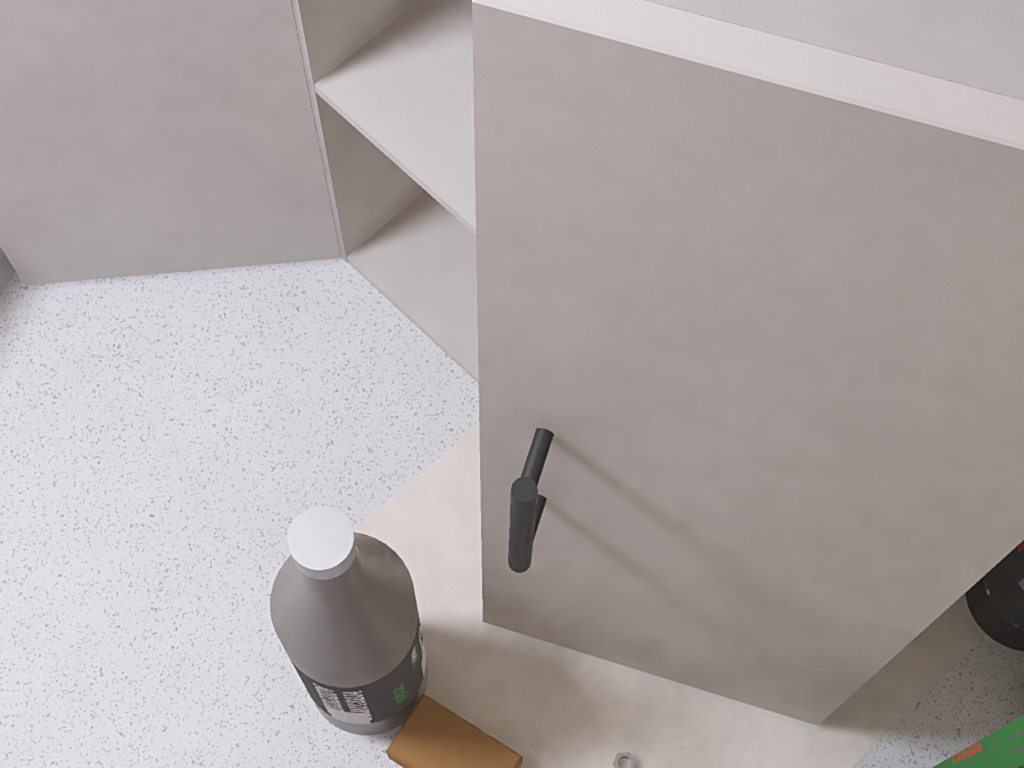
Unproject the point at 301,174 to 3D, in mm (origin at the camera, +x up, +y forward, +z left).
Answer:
(132, 981, 133)

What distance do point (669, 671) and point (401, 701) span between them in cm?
16.9

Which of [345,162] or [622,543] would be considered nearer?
[622,543]

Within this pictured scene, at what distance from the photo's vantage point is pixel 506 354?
1.928 feet

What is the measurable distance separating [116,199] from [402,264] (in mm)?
204

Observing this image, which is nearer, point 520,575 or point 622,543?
point 622,543

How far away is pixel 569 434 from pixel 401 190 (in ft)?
1.550

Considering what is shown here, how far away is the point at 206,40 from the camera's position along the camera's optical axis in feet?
2.760

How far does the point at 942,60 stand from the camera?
2.105 feet

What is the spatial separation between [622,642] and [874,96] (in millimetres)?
597

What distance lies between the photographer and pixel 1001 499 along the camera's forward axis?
1.866 ft

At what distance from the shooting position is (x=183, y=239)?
3.424 ft

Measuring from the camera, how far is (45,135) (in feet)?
2.988

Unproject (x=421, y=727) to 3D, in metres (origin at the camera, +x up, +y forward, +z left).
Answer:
(-0.208, 0.941, 0.055)

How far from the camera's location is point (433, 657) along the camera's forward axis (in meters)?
0.988

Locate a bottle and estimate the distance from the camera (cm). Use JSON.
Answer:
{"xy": [349, 623], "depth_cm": 77.0}

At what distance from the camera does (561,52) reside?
39.8cm

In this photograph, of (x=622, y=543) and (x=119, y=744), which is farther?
(x=119, y=744)
